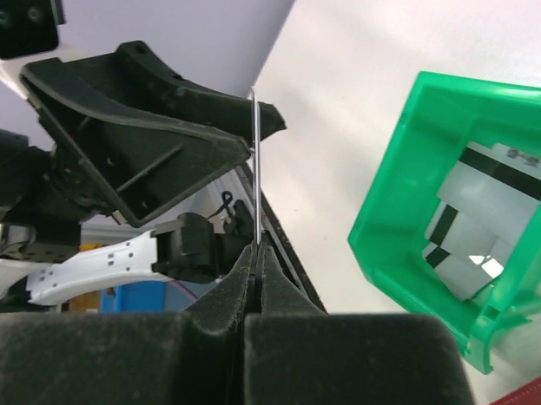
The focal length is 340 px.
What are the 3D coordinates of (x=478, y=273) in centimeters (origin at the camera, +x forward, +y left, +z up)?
(26.3, -16.4, -5.6)

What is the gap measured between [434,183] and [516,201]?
0.062 meters

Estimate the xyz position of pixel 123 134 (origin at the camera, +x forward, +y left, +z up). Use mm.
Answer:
(183, 79, 36)

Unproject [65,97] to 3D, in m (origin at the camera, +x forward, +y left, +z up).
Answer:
(0.170, 0.102, 0.052)

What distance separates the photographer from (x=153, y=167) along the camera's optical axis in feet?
0.603

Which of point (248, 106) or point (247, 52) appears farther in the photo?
point (247, 52)

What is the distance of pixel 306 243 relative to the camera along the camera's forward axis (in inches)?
17.25

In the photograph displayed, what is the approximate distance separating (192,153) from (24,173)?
138 mm

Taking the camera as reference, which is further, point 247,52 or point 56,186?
point 247,52

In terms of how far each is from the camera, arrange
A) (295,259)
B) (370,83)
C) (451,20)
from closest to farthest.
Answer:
(451,20) → (370,83) → (295,259)

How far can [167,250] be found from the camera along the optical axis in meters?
0.440

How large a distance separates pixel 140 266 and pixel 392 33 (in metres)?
0.406

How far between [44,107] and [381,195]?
0.228 meters

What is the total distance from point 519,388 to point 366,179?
22.0 centimetres

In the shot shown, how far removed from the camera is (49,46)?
20.6cm

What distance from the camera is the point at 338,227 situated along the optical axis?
0.397 metres

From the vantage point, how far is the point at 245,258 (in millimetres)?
124

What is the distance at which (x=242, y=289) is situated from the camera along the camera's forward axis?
0.094m

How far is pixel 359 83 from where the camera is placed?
39.6 cm

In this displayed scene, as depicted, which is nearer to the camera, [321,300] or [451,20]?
[451,20]

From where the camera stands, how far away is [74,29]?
0.502m

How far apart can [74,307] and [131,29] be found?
2049 millimetres

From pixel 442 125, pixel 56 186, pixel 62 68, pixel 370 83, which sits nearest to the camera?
pixel 62 68
